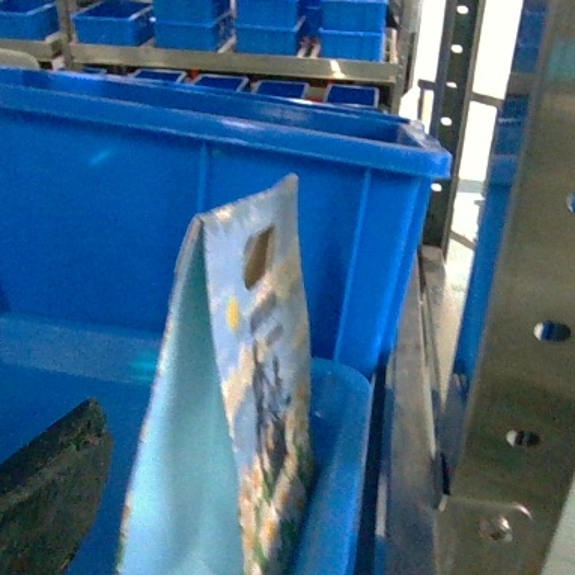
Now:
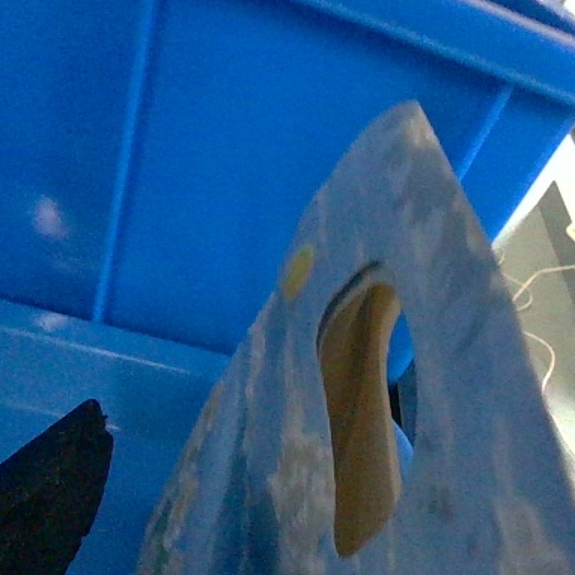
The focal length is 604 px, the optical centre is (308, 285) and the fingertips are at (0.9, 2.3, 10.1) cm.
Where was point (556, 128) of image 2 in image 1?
[406, 191]
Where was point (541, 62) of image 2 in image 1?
[378, 155]
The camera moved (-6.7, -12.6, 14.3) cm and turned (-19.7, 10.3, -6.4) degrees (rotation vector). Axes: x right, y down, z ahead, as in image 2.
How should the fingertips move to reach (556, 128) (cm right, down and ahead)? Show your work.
Match in image 1: (406, 191)
Lens distortion: small
Without the rotation = (406, 191) rotated by (19.7, -10.3, 6.4) degrees = (324, -33)
Disparity in x = 324 - 556 = -232 px
Pixels from centre = 324 - 308 = 16 px
Depth = (focal length × move right - pixels from centre × move ahead) / disparity = (604 × (-6.7) - 16 × 14.3) / (-232) = (-4046.8 - 228.8) / (-232) = -4275.6 / (-232) = 18.4 cm
Right of the camera = (x - centre x) × depth / focal length = (556 - 308) × 18.4 / 604 = 7.6 cm
Down from the camera = (y - centre y) × depth / focal length = (128 - 285) × 18.4 / 604 = -4.8 cm
Offset = (right, down, depth) - fingertips = (7.6, -4.8, 18.4) - (0.9, 2.3, 10.1) = (6.7, -7.1, 8.3) cm
Between the fingers? no
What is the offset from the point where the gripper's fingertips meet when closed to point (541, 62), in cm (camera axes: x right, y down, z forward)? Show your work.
Match in image 1: (378, 155)
Lens distortion: small
Without the rotation = (378, 155) rotated by (19.7, -10.3, 6.4) degrees = (299, -84)
Disparity in x = 299 - 541 = -242 px
Pixels from centre = 299 - 308 = -9 px
Depth = (focal length × move right - pixels from centre × move ahead) / disparity = (604 × (-6.7) - (-9) × 14.3) / (-242) = (-4046.8 - (-128.7)) / (-242) = -3918.1 / (-242) = 16.2 cm
Right of the camera = (x - centre x) × depth / focal length = (541 - 308) × 16.2 / 604 = 6.2 cm
Down from the camera = (y - centre y) × depth / focal length = (62 - 285) × 16.2 / 604 = -6.0 cm
Offset = (right, down, depth) - fingertips = (6.2, -6.0, 16.2) - (0.9, 2.3, 10.1) = (5.3, -8.3, 6.1) cm
Between the fingers? no
